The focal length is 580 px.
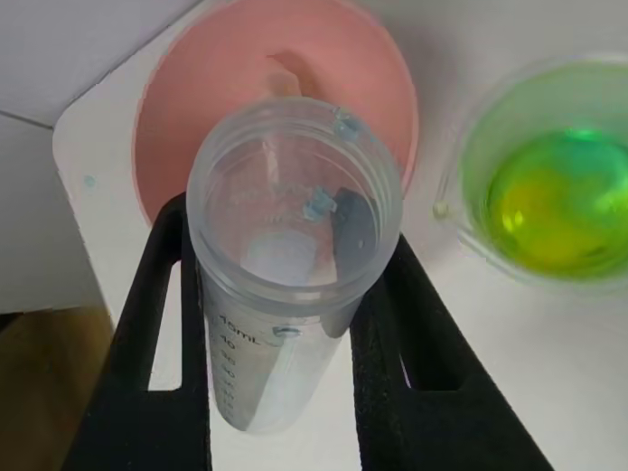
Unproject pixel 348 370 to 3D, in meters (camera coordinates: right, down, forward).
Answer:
(0.018, 0.076, 0.339)

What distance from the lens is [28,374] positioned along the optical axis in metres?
1.350

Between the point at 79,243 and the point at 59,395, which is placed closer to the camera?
the point at 79,243

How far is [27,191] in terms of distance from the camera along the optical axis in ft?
1.605

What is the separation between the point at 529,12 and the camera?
12.54 inches

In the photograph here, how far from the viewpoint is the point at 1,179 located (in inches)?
17.79

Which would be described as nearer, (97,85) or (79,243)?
(97,85)

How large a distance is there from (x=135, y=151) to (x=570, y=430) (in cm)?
26.1

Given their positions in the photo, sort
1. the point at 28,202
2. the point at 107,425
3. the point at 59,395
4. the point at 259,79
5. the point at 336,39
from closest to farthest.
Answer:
1. the point at 107,425
2. the point at 336,39
3. the point at 259,79
4. the point at 28,202
5. the point at 59,395

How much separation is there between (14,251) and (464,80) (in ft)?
1.628

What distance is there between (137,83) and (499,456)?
0.376m

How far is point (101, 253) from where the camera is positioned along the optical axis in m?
0.400

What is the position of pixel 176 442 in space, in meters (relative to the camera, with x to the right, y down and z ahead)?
(-0.017, 0.026, 0.071)

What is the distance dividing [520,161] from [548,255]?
4.9 centimetres

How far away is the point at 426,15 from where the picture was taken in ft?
1.098

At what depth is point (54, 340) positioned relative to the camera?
1331mm

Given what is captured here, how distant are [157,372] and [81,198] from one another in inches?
5.42

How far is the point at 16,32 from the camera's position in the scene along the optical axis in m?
0.316

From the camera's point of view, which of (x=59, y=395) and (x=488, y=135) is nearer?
(x=488, y=135)

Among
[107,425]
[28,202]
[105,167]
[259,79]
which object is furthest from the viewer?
[28,202]

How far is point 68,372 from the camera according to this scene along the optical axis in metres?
1.319

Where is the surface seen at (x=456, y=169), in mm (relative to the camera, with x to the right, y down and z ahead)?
(73, -34, 318)

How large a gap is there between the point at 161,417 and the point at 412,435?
31 mm
